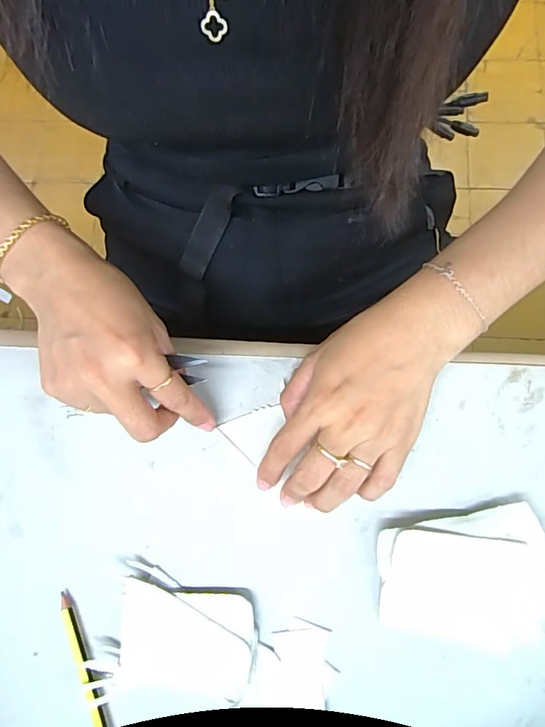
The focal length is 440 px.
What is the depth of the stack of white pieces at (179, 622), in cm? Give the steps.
Edges: (121, 618), (257, 646)
Actual span: about 8.9 cm
Span in the image = sqrt((257 - 121)^2 + (646 - 618)^2) = 139 px
Depth = focal length * actual span / span in the image = 440 * 8.9 / 139 = 28.2 cm
